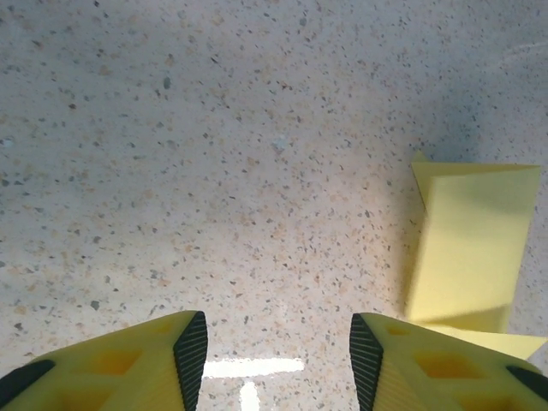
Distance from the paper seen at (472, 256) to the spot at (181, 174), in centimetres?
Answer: about 18.9 cm
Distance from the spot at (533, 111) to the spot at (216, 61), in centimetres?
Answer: about 27.8 cm
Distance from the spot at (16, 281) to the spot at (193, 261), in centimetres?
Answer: about 7.2 cm
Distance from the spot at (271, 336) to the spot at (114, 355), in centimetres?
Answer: about 12.5 cm
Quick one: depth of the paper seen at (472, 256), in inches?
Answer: about 8.5 in
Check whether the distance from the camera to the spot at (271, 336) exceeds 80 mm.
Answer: yes
